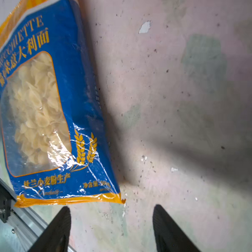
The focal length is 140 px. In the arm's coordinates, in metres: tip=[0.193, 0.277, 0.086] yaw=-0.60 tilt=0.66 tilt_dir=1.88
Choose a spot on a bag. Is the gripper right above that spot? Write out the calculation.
Bag: at (44, 109)
Going straight down, the gripper lands at: (143, 174)
Error right in the image ≈ -0.104 m
Error up in the image ≈ 0.068 m
Image right, in the arm's axes = (cos(yaw), sin(yaw)) = (cos(-0.60), sin(-0.60)) = (0.825, -0.565)
Image up, in the arm's axes = (-sin(yaw), cos(yaw)) = (0.565, 0.825)
Move = error right × image right + error up × image up = -0.104 × (0.825, -0.565) + 0.068 × (0.565, 0.825) = (-0.047, 0.115) m
New position = tip + move = (0.193, 0.277) + (-0.047, 0.115) = (0.146, 0.392) m
Length of the move = √((-0.047)² + 0.115²) = 0.124 m
Lined up (within 0.02 m)? 0.124 ≥ 0.02, so no
